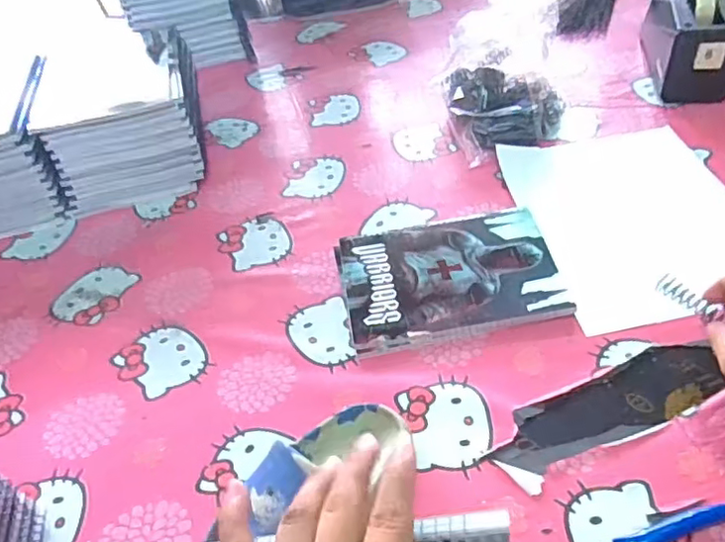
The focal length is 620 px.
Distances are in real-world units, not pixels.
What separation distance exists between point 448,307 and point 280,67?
0.568 metres

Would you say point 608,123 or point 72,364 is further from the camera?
point 608,123

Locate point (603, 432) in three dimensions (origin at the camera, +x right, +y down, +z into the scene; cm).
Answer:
(18.3, 12.3, 46.1)

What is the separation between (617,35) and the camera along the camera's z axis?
3.080 ft

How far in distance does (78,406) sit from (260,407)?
165 millimetres

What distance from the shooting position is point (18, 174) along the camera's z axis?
2.277 ft

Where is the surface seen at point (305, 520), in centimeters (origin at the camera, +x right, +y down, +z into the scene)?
(-2.5, 11.0, 26.8)

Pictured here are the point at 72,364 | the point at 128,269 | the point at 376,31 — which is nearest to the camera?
the point at 72,364

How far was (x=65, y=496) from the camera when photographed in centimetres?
47.9

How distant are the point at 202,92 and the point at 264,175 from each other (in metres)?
0.243

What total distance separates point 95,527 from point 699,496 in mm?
436

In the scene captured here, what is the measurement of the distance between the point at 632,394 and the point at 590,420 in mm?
44

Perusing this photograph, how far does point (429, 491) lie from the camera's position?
0.442 m

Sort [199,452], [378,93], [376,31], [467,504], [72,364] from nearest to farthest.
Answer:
[467,504] → [199,452] → [72,364] → [378,93] → [376,31]

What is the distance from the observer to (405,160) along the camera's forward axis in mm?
748

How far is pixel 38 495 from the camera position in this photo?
479 millimetres

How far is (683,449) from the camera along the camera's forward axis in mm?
442

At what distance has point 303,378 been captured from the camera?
534mm

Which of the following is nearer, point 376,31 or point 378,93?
point 378,93

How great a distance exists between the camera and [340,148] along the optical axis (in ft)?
2.592

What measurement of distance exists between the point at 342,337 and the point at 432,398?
10.4cm

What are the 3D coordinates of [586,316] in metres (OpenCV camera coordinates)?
(0.197, 0.040, 0.538)

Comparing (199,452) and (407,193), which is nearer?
(199,452)
